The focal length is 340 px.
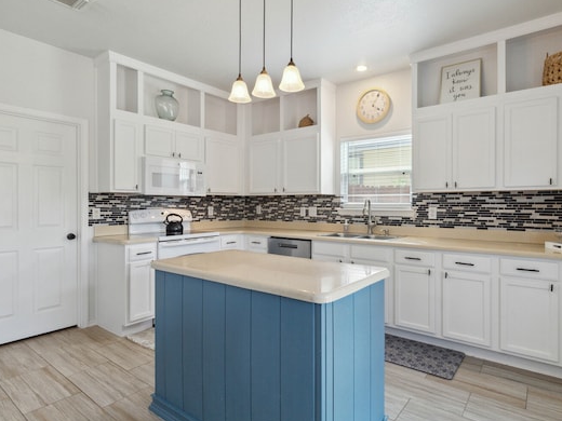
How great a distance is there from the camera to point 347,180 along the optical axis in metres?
4.19

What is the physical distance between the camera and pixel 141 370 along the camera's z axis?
264 cm

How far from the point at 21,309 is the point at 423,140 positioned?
160 inches

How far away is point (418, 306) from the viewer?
2903 millimetres

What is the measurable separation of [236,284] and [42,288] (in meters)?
2.77

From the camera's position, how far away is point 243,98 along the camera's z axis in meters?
2.17

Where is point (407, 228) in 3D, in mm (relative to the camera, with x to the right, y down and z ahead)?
(1383, 194, 3576)

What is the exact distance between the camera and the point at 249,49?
10.9 ft

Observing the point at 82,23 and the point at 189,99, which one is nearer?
the point at 82,23

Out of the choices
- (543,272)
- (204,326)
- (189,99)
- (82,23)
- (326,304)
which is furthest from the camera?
(189,99)

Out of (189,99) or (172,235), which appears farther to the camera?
(189,99)

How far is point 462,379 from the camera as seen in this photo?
7.67 ft

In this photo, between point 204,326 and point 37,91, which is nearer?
point 204,326

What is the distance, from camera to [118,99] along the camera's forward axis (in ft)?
12.6

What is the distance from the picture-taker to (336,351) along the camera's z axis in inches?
56.0

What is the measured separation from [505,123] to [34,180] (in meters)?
4.24

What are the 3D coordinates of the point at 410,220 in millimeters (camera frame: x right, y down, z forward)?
(1405, 112, 3574)

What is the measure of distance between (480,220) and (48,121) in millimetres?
4224

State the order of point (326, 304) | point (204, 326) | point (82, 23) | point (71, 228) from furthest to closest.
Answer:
point (71, 228) > point (82, 23) > point (204, 326) > point (326, 304)

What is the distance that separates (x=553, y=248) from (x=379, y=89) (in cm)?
240

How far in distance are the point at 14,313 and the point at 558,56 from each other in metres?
5.10

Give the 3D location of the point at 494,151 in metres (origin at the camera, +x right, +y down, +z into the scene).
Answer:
(1.83, -0.51, 2.79)

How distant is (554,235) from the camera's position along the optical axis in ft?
8.84
